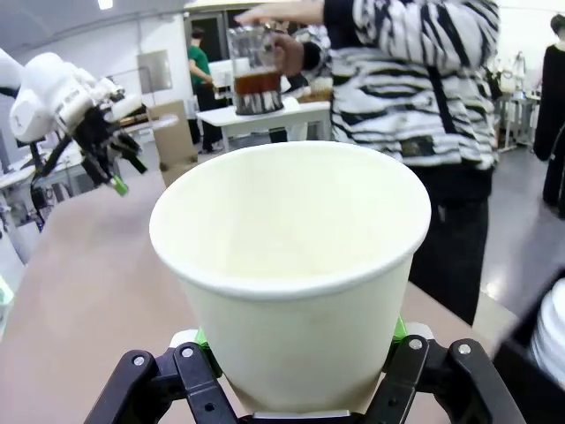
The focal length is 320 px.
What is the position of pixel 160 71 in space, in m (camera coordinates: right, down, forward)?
(-2.436, -2.924, 5.601)

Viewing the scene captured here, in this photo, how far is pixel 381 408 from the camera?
0.078 meters

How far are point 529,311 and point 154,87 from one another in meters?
6.682

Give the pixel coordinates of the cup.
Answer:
(291, 256)

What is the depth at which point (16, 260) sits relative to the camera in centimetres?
66.9

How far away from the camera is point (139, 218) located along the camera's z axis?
67.4 cm

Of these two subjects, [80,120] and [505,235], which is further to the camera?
[505,235]

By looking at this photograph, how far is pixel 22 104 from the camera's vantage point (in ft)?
1.421

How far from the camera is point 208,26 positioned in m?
5.608

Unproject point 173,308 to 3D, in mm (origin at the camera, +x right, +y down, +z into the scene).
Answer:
(-147, 121, 404)

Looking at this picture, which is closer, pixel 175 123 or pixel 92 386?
pixel 92 386

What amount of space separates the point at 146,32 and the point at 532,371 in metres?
6.861

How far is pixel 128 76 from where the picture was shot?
5319 mm

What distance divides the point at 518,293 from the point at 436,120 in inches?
63.63

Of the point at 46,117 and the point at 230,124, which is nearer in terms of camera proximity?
the point at 46,117

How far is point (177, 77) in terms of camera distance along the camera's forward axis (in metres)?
5.820

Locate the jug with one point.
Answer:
(257, 81)

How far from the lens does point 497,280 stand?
1.610 metres

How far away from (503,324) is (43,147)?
373.5cm
